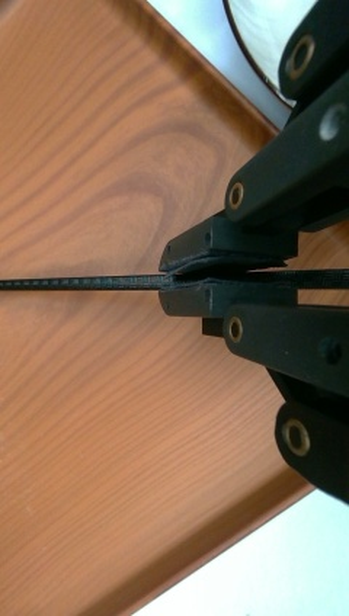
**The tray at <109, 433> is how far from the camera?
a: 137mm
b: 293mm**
a: 137mm

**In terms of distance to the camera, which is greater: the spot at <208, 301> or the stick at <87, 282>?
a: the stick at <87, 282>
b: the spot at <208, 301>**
a: the stick at <87, 282>

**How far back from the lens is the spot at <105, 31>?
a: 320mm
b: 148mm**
b: 148mm

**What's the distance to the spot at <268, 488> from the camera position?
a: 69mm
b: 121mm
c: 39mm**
b: 121mm

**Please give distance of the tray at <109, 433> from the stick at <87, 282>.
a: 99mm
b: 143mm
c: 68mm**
c: 68mm

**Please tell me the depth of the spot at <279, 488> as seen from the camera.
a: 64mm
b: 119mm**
b: 119mm

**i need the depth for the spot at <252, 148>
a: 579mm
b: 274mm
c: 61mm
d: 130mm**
d: 130mm

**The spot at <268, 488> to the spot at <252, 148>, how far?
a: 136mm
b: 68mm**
a: 136mm

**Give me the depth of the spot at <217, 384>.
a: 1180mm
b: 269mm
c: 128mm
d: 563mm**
c: 128mm

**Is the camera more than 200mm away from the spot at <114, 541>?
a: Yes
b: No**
b: No

